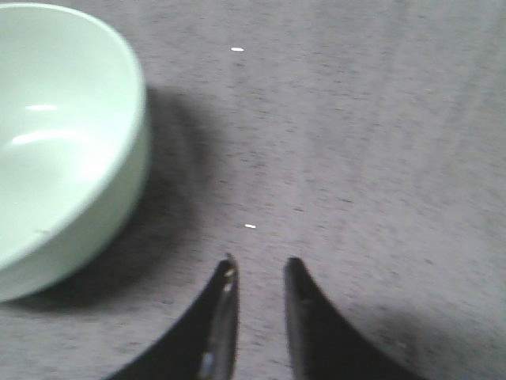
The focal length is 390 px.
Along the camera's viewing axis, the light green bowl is 301 millimeters out.
